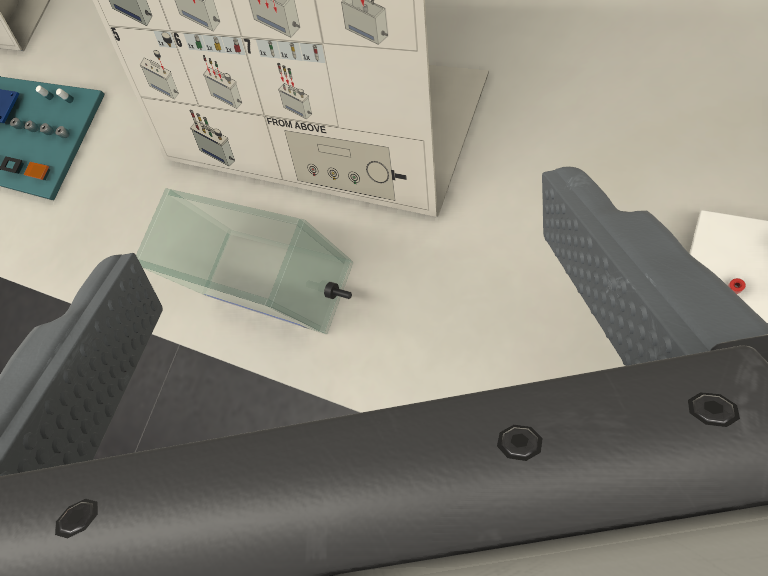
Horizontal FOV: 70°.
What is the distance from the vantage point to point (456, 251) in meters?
0.597

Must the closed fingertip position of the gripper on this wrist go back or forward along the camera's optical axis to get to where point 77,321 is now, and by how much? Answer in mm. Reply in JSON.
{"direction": "back", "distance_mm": 28}

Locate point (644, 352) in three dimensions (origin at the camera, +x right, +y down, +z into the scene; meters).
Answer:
(0.046, 0.011, 0.097)

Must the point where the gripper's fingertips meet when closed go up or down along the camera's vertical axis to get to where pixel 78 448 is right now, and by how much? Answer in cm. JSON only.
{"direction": "down", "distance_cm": 4.5}

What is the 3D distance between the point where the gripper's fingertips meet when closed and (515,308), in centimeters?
43.3

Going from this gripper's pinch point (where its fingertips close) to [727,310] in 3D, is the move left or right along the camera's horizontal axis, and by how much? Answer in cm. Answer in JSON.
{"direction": "right", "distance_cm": 6.7}

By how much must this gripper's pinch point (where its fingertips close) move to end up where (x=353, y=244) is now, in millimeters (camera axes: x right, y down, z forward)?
(-24, -39, 491)

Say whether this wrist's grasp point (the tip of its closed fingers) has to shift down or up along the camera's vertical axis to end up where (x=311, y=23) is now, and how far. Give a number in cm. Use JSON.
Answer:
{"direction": "up", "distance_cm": 23.9}

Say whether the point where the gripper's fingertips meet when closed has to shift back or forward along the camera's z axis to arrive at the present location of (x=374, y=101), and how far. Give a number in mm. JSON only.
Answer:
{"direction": "forward", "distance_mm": 393}

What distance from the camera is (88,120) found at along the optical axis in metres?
0.855

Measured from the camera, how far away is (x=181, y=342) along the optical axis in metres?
0.683

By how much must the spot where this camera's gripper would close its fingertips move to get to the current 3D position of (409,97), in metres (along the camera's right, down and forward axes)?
(0.036, -0.170, 0.372)

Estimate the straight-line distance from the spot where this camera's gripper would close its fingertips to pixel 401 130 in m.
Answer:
0.429

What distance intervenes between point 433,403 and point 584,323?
0.503 metres

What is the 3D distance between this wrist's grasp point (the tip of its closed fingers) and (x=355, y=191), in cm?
50.2

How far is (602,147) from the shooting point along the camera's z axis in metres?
0.577

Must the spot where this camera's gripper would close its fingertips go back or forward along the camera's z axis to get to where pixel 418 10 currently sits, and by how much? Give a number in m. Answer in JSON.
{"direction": "forward", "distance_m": 0.310}

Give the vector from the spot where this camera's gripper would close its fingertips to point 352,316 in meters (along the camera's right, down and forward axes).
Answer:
(-0.024, 0.044, 0.464)

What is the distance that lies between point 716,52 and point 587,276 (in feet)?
1.932

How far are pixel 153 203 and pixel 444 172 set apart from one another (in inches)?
16.46
